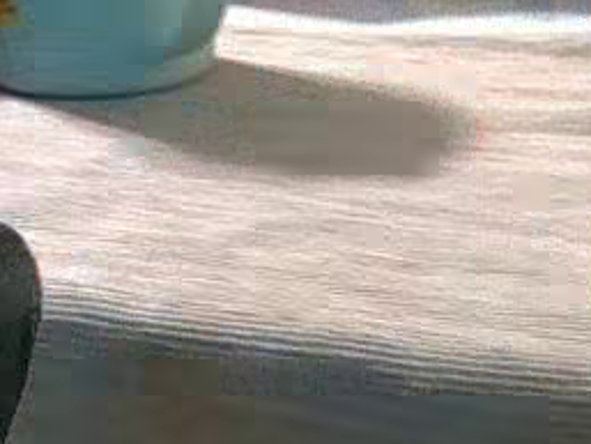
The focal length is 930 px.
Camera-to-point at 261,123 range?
24.2 centimetres
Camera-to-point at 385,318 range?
14.8 centimetres
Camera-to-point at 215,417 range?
15.3 centimetres
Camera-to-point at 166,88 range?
27.2 centimetres
